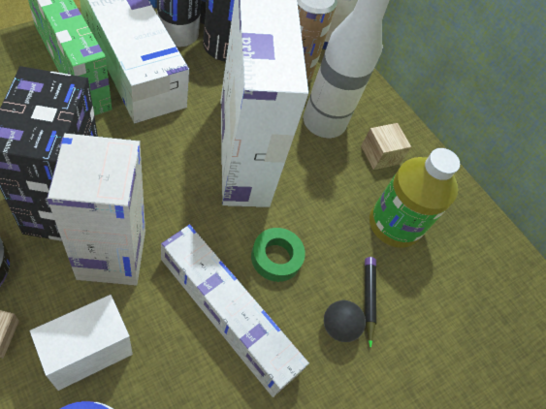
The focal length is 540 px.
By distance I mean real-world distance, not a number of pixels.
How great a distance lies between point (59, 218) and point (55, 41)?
28.7 cm

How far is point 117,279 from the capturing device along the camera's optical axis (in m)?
0.563

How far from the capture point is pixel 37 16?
2.251 feet

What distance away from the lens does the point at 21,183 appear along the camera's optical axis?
1.592 ft

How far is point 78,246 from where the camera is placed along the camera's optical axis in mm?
495

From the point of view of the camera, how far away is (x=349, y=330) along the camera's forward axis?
55.6 cm

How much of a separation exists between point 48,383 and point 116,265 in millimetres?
130

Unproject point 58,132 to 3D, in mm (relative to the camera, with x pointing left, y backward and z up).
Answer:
(190, -464, 64)

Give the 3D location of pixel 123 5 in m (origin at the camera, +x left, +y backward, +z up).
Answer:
(0.194, -0.684, 0.259)

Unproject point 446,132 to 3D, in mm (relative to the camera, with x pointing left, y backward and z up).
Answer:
(-284, -923, 120)

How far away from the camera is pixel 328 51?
0.624 metres

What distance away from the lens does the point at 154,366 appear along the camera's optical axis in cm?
53.8

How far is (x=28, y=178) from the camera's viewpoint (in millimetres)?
477

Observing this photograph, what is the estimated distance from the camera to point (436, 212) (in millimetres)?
588
